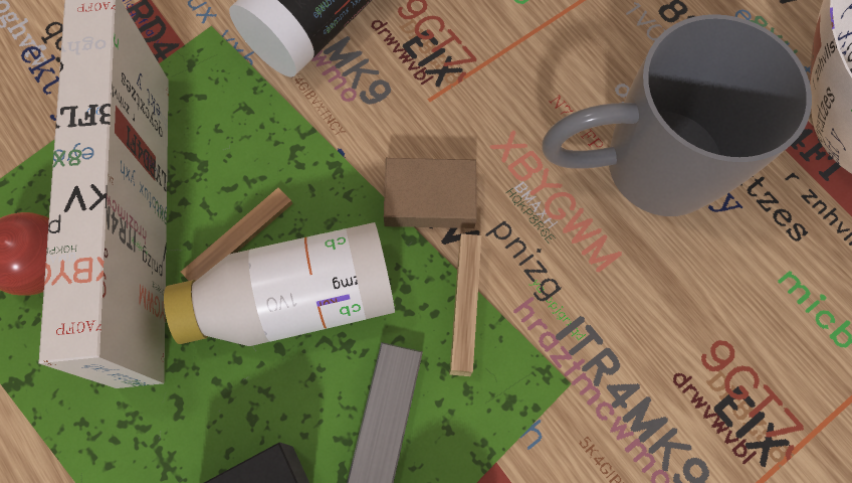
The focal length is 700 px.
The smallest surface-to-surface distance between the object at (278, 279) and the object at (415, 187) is 1.0 centimetres.
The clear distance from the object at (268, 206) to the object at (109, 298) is 0.9 centimetres.
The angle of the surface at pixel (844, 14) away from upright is 27°.
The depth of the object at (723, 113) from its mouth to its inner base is 8.0 centimetres.
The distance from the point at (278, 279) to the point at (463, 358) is 10.0 centimetres.
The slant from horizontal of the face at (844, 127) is 68°.
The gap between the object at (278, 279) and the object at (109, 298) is 1.0 centimetres.
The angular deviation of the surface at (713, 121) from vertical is 8°.
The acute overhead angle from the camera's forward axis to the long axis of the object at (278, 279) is 72°.
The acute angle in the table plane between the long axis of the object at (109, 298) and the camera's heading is 10°.
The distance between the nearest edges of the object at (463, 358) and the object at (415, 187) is 0.9 centimetres.
